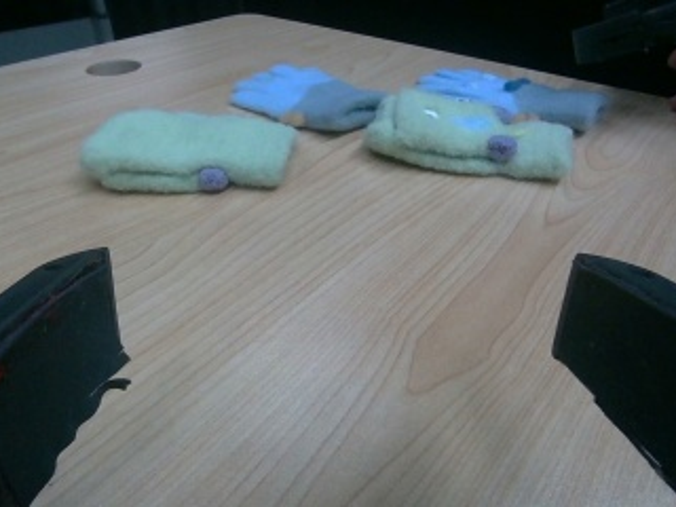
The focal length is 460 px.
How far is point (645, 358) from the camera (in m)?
0.073
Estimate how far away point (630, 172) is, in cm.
26.9
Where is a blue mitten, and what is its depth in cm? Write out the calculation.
Position in the image: (571, 108)
Edges: (418, 82), (601, 114)
Span in pixels = √((601 - 418)² + (114 - 82)²) = 186 px
Real span ≈ 13.2 cm
Depth = focal length · real span / span in pixels = 460 · 13.2 / 186 = 32.6 cm
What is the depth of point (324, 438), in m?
0.137
